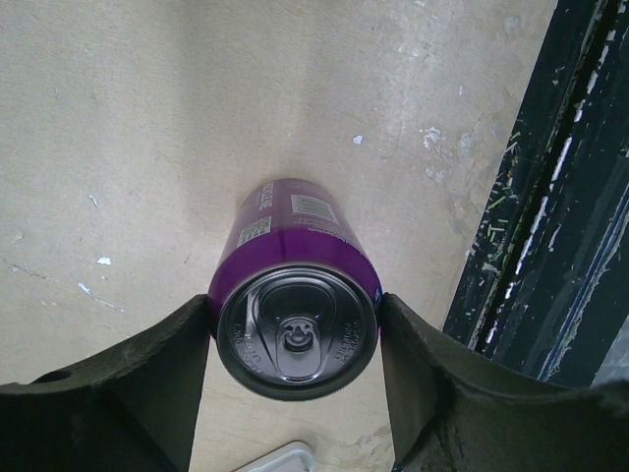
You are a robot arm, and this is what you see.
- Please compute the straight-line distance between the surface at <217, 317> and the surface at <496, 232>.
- 231 mm.
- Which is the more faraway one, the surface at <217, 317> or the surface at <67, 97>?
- The surface at <67, 97>.
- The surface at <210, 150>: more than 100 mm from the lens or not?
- Yes.
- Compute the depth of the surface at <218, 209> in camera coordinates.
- 225 mm.
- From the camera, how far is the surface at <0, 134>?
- 193 mm.
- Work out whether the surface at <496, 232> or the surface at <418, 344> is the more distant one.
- The surface at <496, 232>.
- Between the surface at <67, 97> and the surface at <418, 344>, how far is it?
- 206 mm.
